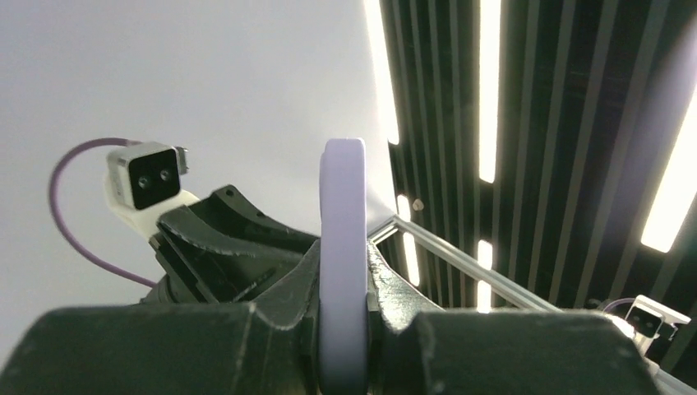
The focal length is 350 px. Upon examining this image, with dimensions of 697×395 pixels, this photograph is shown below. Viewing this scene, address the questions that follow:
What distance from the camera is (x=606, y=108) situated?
5.126 feet

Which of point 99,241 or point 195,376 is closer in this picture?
point 195,376

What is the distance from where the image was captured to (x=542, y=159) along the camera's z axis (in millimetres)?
1959

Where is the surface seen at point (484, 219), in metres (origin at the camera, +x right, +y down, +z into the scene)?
(0.971, 0.130, 2.549)

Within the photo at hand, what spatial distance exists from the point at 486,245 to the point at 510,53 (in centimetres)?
141.7

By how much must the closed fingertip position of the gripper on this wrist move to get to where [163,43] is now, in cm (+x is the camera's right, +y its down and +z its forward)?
(-30.3, -27.7, 42.3)

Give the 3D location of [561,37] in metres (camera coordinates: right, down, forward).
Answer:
(0.937, -0.725, 1.547)

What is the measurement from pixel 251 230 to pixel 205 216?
0.04 metres

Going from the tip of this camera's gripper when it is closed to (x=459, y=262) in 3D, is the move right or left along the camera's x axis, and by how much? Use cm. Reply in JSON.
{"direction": "right", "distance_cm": 27.5}

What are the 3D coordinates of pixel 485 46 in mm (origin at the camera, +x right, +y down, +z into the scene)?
(708, -810, 1837)

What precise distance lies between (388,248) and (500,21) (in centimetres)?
246.0

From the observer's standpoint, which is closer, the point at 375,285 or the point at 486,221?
the point at 375,285

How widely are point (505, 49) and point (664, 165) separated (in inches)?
34.67

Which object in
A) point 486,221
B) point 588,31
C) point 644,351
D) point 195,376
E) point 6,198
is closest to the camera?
point 195,376

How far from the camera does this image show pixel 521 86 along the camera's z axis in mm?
1831

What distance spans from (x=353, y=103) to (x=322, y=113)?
0.08 m

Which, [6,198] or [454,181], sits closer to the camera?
[6,198]

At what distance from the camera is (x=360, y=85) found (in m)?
0.81

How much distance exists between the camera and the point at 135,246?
675 millimetres

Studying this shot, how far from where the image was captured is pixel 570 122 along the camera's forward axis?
173.4 centimetres

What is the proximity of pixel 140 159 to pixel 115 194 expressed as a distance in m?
0.03

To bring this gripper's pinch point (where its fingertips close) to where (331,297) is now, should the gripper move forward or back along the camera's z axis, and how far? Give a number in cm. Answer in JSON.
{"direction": "back", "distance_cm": 5.9}

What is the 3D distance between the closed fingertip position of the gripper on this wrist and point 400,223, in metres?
0.90

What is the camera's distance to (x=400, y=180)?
3193mm

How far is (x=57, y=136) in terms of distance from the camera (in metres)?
0.55

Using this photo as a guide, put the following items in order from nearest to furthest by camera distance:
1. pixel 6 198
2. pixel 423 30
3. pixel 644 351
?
pixel 6 198
pixel 644 351
pixel 423 30

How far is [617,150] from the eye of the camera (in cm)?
157.0
